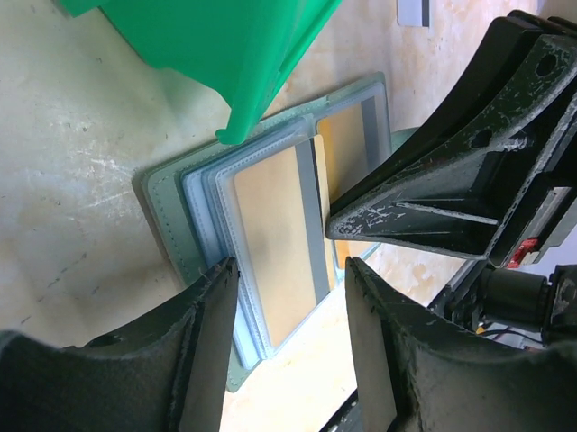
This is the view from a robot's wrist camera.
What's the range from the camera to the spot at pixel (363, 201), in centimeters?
18.2 centimeters
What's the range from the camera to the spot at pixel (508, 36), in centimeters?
15.7 centimeters
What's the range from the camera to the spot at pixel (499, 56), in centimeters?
16.0 centimeters
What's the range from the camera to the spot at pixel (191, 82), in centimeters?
14.1 centimeters
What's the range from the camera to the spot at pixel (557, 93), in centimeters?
13.7 centimeters
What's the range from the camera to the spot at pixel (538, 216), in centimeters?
16.6 centimeters
